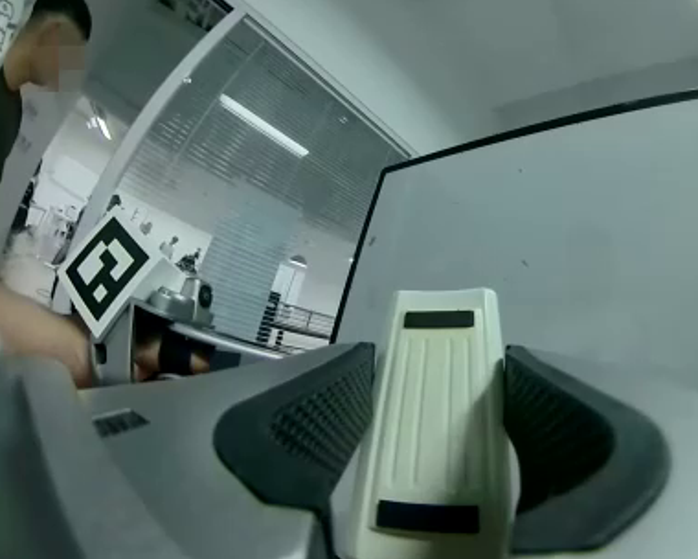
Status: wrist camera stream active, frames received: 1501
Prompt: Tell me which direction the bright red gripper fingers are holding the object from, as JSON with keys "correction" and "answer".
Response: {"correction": "The gripper fingers are black, not bright red.", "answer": "They hold the object from its left and right sides."}

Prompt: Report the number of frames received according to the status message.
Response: 1501 frames

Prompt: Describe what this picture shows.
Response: A gripper with black textured fingers holds a pale, ridged object in front of a large dark-framed whiteboard, with a person, a black-and-white square marker and a glass partition on the left.

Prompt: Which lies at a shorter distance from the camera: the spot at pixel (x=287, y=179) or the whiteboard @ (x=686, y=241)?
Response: Pretty sure it's the whiteboard @ (x=686, y=241).

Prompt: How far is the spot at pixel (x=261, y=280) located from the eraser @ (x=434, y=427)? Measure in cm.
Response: Around 127 cm, point to point.

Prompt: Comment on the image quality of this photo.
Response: The image is somewhat soft and hazy, with a cool greenish tint and wide-angle distortion.

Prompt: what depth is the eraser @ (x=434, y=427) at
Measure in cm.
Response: Its depth is about 9 cm.

